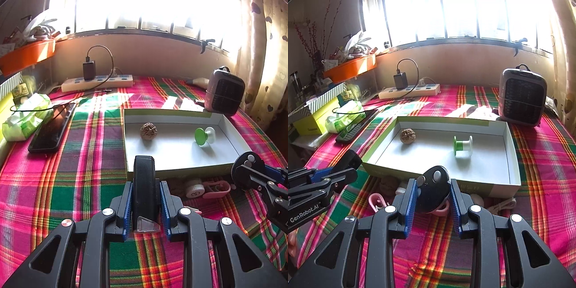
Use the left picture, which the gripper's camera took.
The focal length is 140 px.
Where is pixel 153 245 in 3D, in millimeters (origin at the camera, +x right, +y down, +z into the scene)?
(11, 116, 125)

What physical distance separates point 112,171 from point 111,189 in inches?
1.20

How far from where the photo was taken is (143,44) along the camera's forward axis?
471 millimetres

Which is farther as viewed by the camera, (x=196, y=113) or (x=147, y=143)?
(x=196, y=113)

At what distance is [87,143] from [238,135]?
30.6cm

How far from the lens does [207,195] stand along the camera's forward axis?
16.6 cm

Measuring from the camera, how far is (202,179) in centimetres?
19.2

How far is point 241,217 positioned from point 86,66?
55.1cm

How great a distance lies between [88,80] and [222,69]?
0.43 metres

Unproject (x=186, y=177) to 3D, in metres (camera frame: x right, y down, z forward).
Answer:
(0.058, 0.045, 0.175)

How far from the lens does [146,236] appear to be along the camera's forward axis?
5.21 inches

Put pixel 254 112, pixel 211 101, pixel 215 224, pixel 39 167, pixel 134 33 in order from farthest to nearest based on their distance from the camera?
pixel 254 112
pixel 134 33
pixel 211 101
pixel 39 167
pixel 215 224

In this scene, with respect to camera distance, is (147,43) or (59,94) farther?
(147,43)

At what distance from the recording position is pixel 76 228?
0.06 metres

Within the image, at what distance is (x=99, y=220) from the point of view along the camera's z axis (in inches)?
2.65

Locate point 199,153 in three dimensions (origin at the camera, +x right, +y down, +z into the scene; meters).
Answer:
(0.102, 0.017, 0.235)

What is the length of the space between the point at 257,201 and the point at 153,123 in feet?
0.86

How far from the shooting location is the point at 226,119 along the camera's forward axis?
0.918 feet

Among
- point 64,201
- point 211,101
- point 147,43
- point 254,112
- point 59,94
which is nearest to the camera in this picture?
point 64,201

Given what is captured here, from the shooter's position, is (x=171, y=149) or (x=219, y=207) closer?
(x=219, y=207)

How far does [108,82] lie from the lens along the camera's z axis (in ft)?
1.34

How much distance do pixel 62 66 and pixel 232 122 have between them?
27.28 inches

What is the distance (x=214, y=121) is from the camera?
0.30 metres
